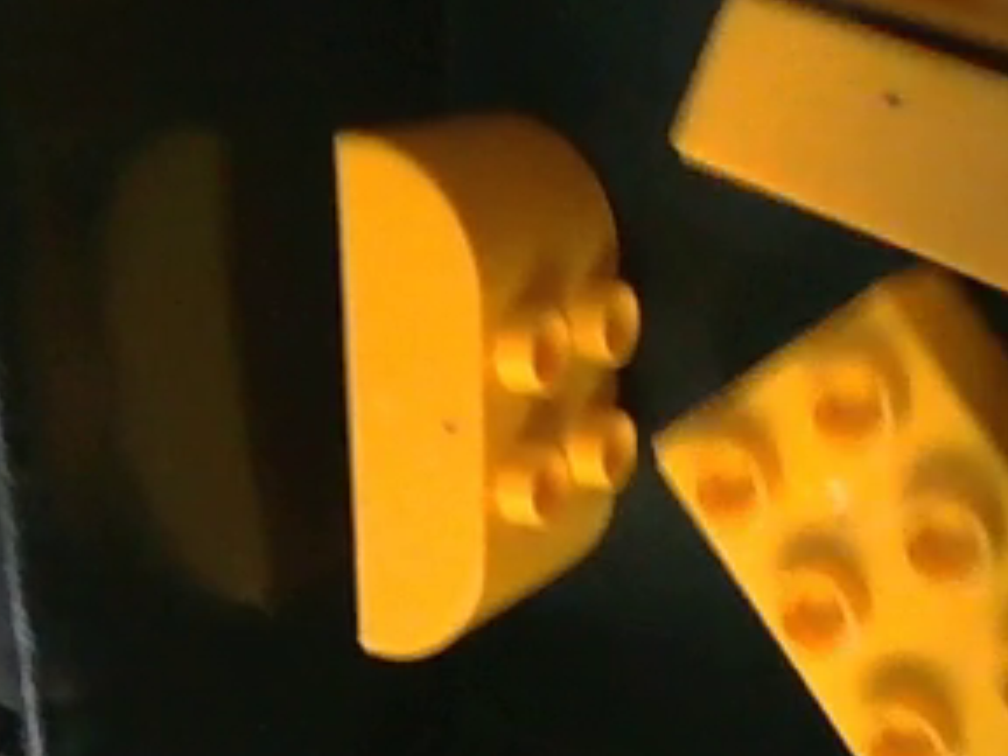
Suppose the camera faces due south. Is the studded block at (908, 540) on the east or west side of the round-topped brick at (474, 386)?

West.

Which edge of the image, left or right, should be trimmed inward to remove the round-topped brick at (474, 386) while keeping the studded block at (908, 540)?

Left.

